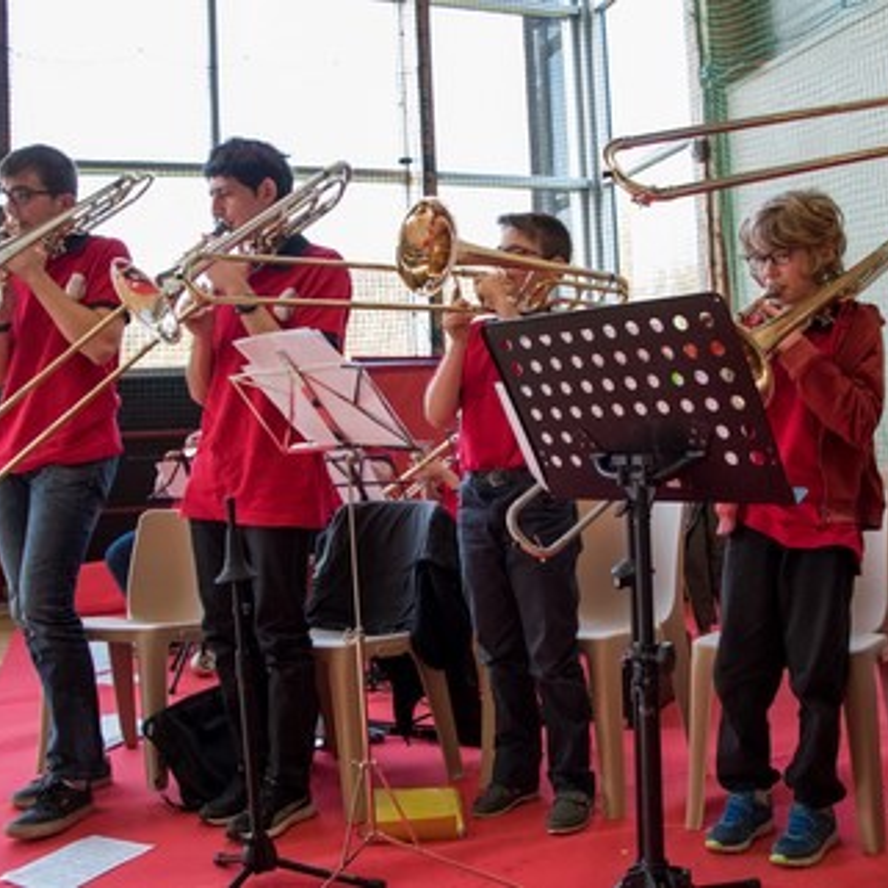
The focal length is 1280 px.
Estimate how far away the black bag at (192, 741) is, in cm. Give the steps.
Edge pixels: (177, 700), (218, 797)
Physical size ≈ 28.5 cm
Size in pixels = √((218 − 177)² + (797 − 700)²) = 105 px
Depth = focal length × physical size / size in pixels = 1280 × 28.5 / 105 = 347.4 cm
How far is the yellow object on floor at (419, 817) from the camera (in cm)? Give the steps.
Edge pixels: (374, 814), (464, 813)
Physical size ≈ 22.0 cm
Size in pixels = √((464 − 374)² + (814 − 813)²) = 90 px
Depth = focal length × physical size / size in pixels = 1280 × 22.0 / 90 = 312.9 cm
